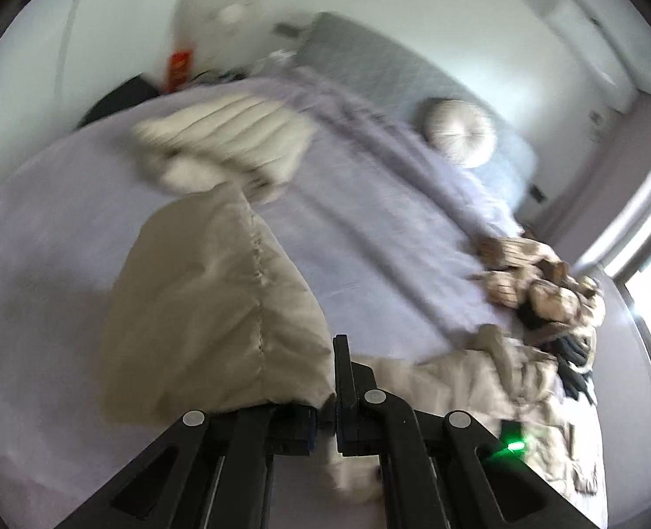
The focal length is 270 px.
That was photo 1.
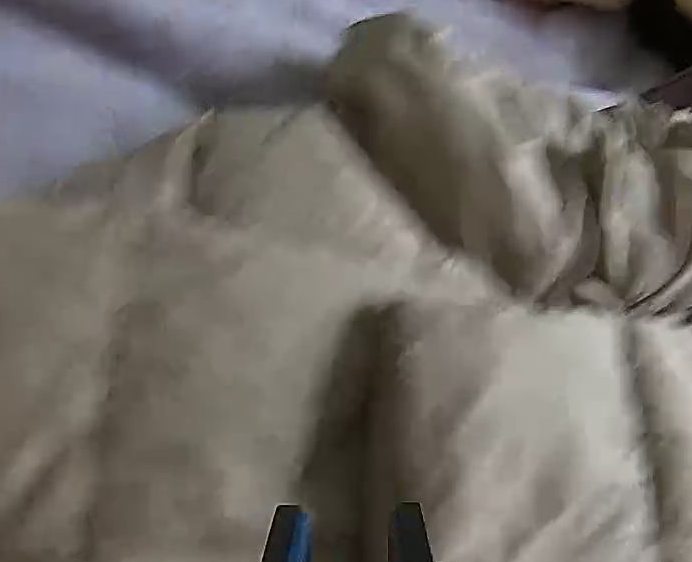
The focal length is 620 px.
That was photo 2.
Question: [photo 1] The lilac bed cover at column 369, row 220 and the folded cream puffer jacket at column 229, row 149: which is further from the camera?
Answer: The lilac bed cover.

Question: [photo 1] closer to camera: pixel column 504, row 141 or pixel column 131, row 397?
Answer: Pixel column 131, row 397.

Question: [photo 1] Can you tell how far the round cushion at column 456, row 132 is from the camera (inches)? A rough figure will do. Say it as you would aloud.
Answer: Forty-six inches.

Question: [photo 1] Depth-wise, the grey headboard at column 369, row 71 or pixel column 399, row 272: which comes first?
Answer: Pixel column 399, row 272.

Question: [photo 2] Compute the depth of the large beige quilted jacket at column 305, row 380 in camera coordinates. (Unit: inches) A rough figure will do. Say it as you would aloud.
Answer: Seven inches.

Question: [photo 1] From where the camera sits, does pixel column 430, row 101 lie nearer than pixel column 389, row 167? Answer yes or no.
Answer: No.

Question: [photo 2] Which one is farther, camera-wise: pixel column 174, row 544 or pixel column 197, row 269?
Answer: Pixel column 197, row 269.

